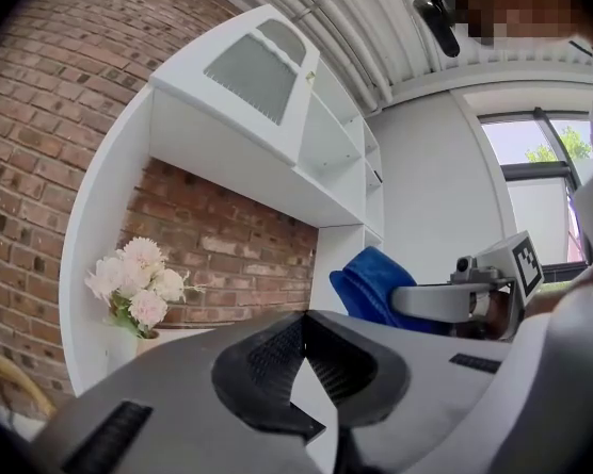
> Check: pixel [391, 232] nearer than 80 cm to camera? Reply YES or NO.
NO
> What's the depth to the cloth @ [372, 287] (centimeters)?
13.5 cm
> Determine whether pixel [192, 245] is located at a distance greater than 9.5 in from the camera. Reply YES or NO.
YES
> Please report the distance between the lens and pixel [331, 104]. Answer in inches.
27.0 in
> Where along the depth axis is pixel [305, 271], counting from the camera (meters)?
0.811 m
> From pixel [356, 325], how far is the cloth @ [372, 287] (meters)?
0.063 m
